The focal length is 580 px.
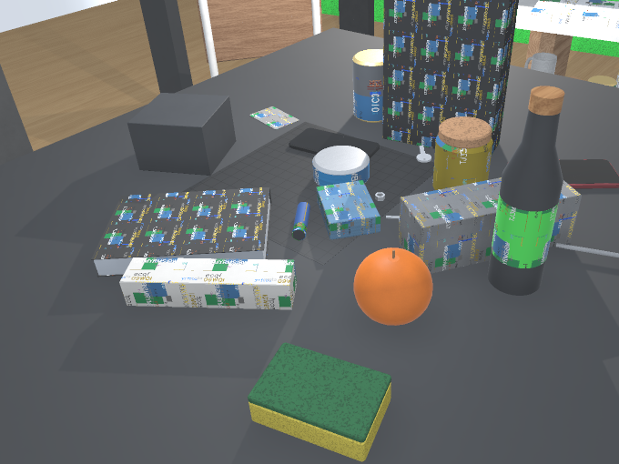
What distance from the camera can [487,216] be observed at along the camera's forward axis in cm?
66.5

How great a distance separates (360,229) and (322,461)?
0.326 meters

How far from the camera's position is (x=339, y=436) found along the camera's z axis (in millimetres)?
496

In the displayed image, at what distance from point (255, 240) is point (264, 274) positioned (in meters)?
0.079

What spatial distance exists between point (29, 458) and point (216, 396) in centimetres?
17.0

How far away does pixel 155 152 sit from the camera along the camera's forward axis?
913mm

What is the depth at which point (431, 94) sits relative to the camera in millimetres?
889

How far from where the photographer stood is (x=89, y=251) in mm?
775

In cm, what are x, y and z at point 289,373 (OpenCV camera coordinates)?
(-1.9, 13.1, 54.5)

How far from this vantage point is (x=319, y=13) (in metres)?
2.008

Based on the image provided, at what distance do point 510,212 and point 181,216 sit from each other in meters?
0.417

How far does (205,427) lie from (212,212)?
1.034ft

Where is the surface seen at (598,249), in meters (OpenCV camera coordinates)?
(0.354, 0.022, 0.711)

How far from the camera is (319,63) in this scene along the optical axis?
1285mm

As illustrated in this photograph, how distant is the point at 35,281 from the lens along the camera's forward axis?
0.732 meters

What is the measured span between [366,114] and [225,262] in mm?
464

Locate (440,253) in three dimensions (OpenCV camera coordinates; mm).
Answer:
(152, 25, 679)

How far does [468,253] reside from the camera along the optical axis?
691 mm
